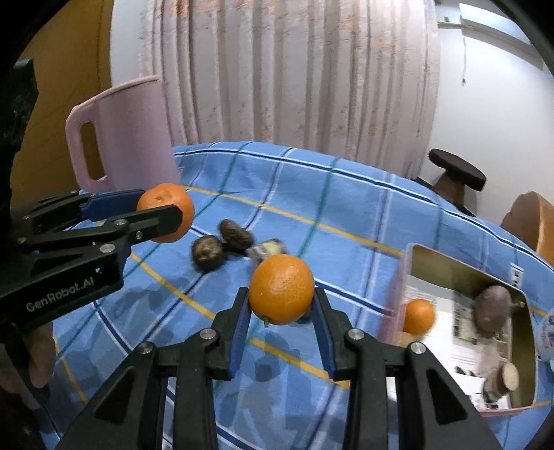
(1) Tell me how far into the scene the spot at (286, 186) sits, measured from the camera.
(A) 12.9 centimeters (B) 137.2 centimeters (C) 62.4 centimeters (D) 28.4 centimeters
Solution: D
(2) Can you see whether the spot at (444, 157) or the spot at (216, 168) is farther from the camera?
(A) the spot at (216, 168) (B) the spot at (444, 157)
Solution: B
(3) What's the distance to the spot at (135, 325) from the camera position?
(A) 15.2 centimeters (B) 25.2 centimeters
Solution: A
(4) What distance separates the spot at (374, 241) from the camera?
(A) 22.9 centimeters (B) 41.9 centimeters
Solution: A
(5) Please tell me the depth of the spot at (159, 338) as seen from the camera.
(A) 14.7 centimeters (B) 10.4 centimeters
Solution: A
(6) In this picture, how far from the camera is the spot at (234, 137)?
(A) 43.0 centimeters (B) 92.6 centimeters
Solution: B
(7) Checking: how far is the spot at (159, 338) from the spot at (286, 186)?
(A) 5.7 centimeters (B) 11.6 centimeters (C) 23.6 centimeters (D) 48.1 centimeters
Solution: C
